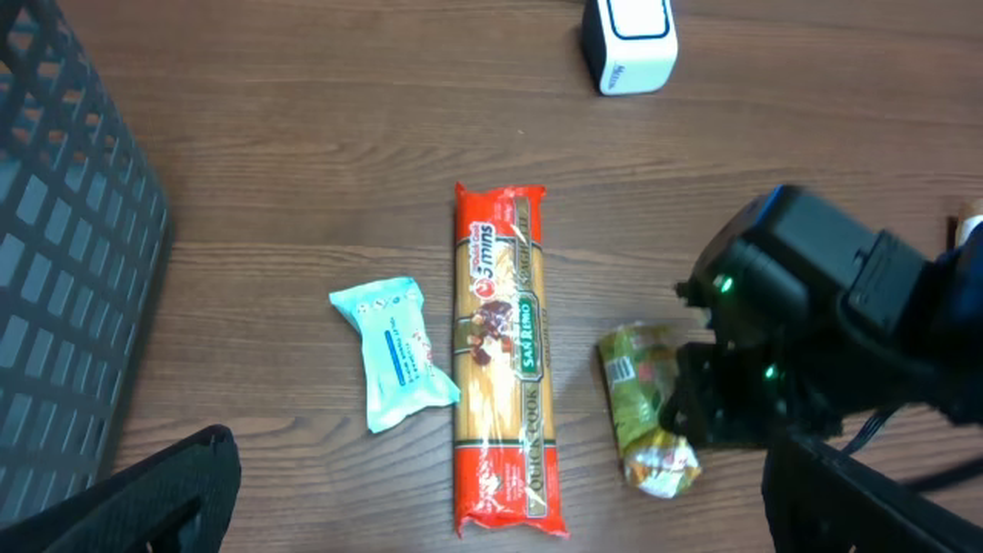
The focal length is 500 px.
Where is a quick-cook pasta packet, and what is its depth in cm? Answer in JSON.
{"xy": [507, 470], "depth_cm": 38.6}
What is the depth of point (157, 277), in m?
0.424
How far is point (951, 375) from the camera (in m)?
0.199
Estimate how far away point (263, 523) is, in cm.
38.0
